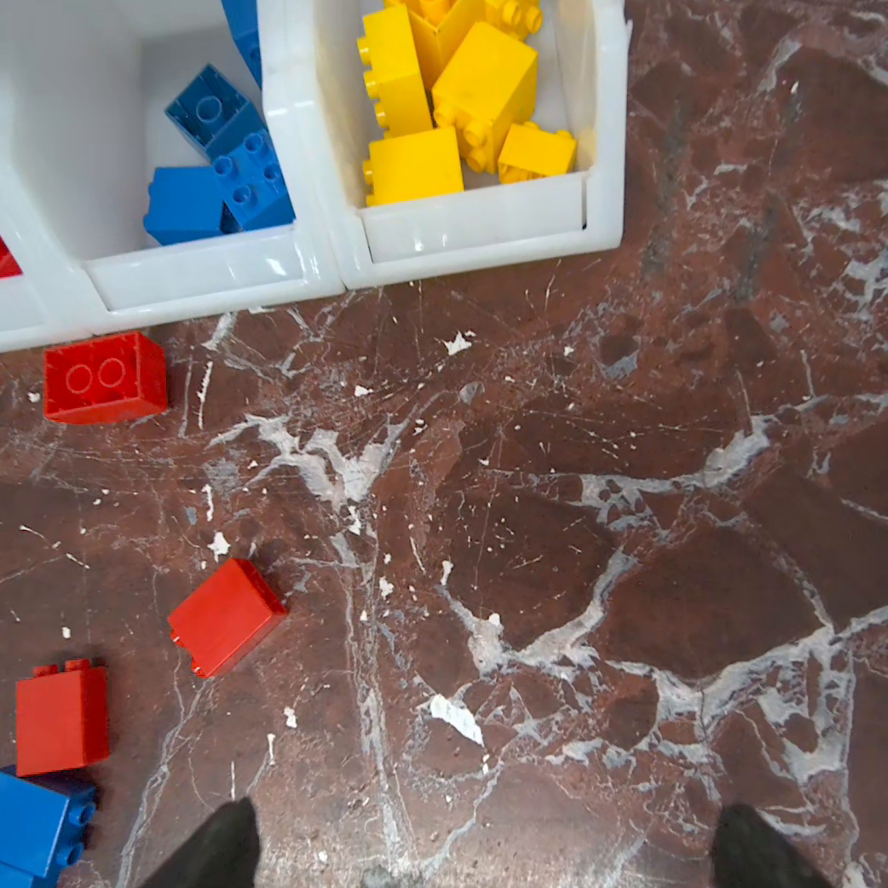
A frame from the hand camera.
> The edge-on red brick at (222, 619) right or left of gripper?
left
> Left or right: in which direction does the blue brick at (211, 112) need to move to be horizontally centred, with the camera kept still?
right
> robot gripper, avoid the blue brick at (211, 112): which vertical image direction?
down
